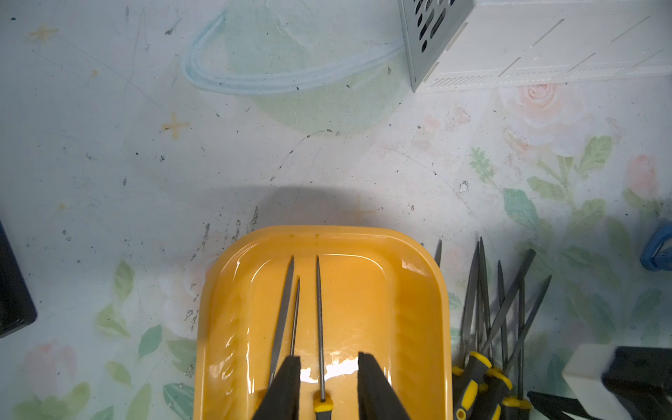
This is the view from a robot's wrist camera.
1. What depth does the camera see the spot at pixel (591, 386) at? Reply in plain English.
About 140 mm.
2. The spot at pixel (122, 406) is how far from the spot at pixel (571, 347)? Reply in plain English.
Close to 428 mm.
3. I need to know if the spot at pixel (109, 91) is closer than 530 mm to the camera.
Yes.
4. How far is the spot at pixel (216, 370) from me, looking through this camera? Reply in plain English.
Depth: 162 mm.
5. Can you tell how far the spot at pixel (571, 347) is from the camera? Reply in plain English.
244 mm from the camera.
